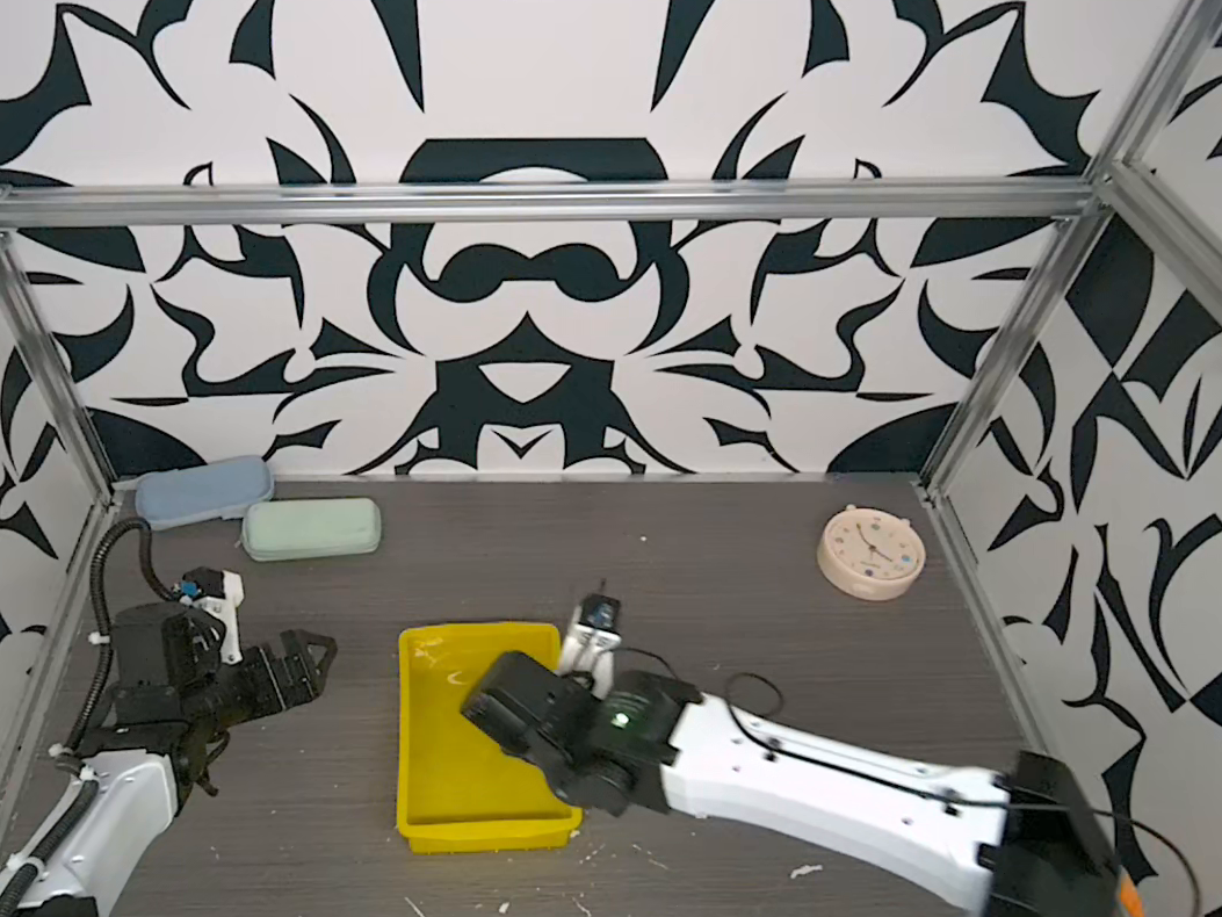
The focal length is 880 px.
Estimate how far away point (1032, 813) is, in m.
0.488
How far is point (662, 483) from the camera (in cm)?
125.7
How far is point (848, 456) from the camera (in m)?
1.247
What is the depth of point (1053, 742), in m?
1.035
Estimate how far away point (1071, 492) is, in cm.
100.6
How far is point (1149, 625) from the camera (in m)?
0.887
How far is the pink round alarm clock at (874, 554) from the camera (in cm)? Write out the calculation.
Physical span ≈ 14.0 cm
Opposite edges: (819, 554), (928, 554)
Apparent span = 928 - 819 = 109 px
Distance from the camera = focal length * physical span / apparent span = 880 * 14.0 / 109 = 113.0 cm
